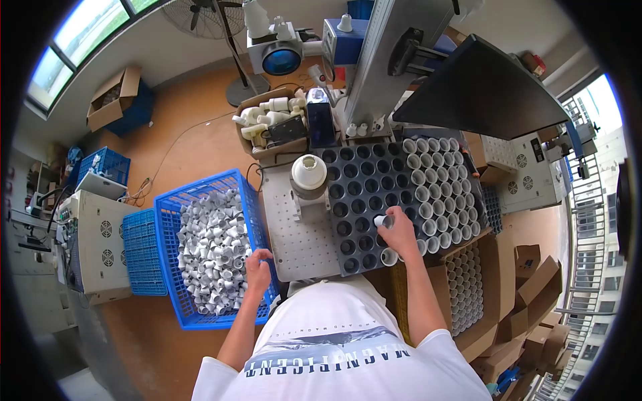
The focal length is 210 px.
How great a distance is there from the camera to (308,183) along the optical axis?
366mm

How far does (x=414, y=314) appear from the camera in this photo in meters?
0.390

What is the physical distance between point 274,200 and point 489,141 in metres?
1.699

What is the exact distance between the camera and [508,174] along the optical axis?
4.209ft

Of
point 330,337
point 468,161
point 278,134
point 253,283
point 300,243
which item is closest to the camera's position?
point 330,337

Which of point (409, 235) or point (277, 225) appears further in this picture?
point (277, 225)

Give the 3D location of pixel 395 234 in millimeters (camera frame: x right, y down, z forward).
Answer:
(178, 60, 466)

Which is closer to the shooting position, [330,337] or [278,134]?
[330,337]

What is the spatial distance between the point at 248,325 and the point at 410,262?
39.1 centimetres

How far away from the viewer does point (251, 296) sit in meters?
0.418

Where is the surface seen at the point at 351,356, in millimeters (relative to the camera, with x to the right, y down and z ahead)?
(42, 196, 221)

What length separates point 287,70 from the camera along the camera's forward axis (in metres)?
0.381

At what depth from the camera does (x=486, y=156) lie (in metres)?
1.202

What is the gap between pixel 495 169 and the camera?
4.218 ft

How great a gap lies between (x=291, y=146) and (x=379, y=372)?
587 mm

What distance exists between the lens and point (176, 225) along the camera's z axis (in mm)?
1204

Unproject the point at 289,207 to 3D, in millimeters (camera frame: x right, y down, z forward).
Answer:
(-95, -6, 625)

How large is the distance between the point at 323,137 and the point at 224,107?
1280 mm

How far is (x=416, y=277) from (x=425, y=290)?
0.039 meters

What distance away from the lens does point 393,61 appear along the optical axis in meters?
0.327

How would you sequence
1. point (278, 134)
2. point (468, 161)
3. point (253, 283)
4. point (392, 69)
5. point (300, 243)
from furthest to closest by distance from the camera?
point (468, 161) → point (300, 243) → point (278, 134) → point (253, 283) → point (392, 69)

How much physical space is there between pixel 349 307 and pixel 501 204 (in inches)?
81.61

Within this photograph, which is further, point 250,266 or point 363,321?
point 250,266
